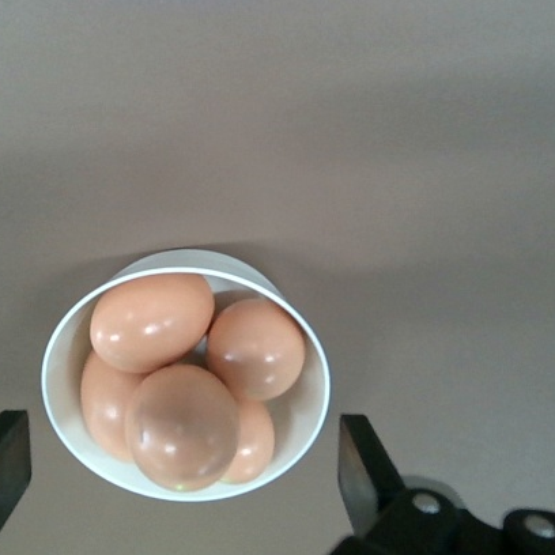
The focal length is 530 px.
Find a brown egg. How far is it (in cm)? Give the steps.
Pixel: (148, 320)
Edges: (91, 342), (213, 301)
Size in pixels = √((213 − 91)² + (342 − 301)²) = 129 px
Actual size ≈ 5.2 cm
Distance from the camera = focal length × actual size / size in pixels = 530 × 5.2 / 129 = 21.4 cm
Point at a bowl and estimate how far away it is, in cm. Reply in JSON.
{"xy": [297, 411], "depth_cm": 23.5}
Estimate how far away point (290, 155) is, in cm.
22.6
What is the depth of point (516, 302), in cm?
25.2
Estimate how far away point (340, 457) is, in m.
0.145
